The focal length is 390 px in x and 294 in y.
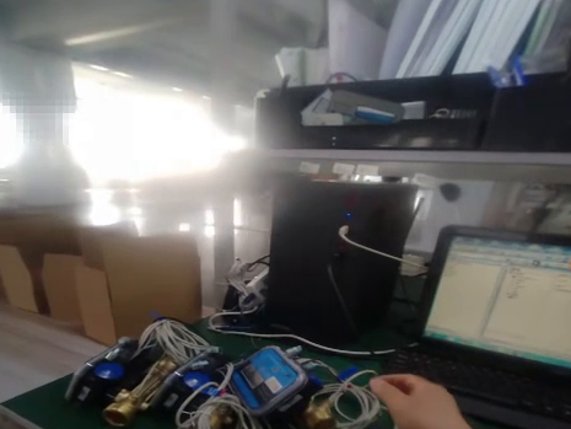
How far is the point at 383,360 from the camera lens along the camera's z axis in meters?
0.615

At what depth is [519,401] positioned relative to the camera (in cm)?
50.3

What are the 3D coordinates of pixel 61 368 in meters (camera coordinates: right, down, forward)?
(-0.383, 0.341, 0.589)

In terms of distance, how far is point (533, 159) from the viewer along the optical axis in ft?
1.871

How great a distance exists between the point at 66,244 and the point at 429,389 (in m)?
0.791

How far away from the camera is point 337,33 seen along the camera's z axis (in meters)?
0.700

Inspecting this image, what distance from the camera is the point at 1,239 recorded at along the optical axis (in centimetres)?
88.7

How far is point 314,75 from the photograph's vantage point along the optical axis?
722 mm

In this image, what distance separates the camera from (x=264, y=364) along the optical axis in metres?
0.492

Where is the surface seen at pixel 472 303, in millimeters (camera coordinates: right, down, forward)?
(297, 188, 597)

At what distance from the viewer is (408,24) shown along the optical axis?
64.0 cm

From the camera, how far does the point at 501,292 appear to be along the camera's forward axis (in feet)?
1.898

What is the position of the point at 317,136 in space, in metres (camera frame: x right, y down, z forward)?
(0.050, -0.155, 0.685)

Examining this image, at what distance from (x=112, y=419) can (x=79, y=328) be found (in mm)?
437
